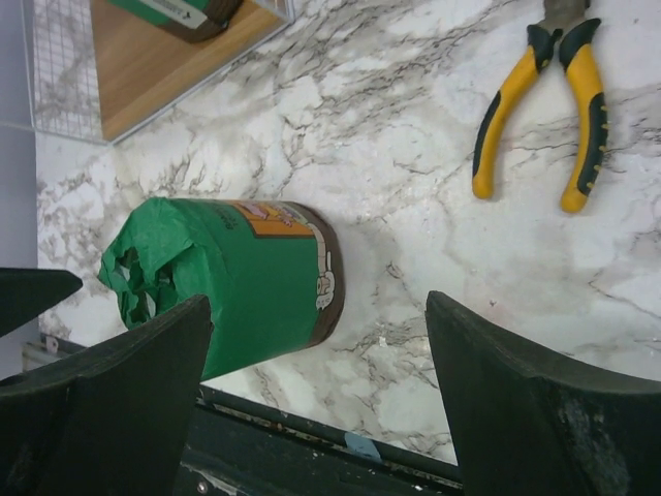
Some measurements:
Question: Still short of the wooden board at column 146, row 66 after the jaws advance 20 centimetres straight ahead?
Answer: Yep

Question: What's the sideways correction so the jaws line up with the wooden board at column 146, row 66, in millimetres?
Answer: left by 189

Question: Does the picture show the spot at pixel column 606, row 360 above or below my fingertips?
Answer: Below

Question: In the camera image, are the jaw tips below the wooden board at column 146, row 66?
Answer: Yep

